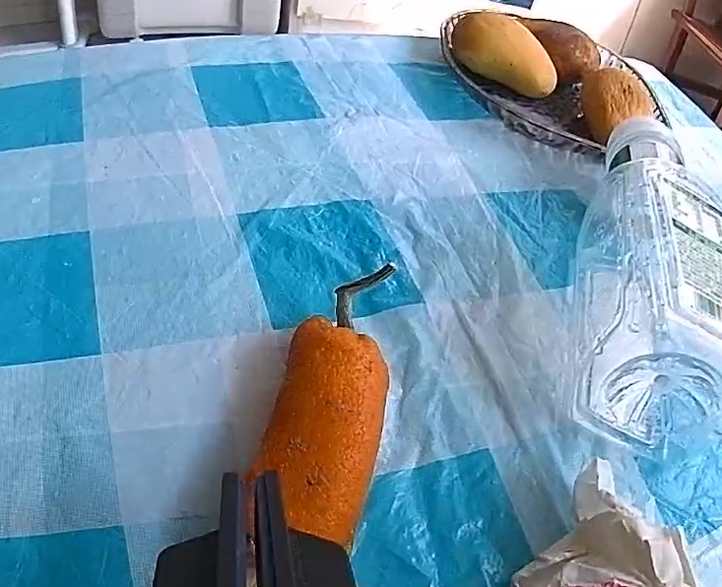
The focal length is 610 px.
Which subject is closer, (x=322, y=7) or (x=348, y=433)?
(x=348, y=433)

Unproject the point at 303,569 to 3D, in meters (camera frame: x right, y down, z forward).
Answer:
(-0.008, 0.042, 0.087)

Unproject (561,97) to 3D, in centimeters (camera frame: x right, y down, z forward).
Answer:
(12.5, -11.7, 34.0)

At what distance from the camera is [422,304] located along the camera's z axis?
0.213 meters

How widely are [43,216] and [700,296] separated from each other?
0.226 metres

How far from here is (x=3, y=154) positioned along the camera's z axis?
22.0cm

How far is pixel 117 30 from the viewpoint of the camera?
1.033 metres

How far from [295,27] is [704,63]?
1020mm

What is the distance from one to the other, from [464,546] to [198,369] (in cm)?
9.4

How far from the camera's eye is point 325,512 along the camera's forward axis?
0.138 m

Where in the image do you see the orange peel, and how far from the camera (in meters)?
[328,426], 0.151 meters

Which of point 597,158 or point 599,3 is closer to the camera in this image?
point 597,158

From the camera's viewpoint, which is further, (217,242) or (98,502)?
(217,242)

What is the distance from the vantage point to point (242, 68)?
29.4cm

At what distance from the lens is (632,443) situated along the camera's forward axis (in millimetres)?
195

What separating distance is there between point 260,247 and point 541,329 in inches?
4.22

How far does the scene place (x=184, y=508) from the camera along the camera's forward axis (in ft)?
0.485

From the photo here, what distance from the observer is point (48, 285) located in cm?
18.4
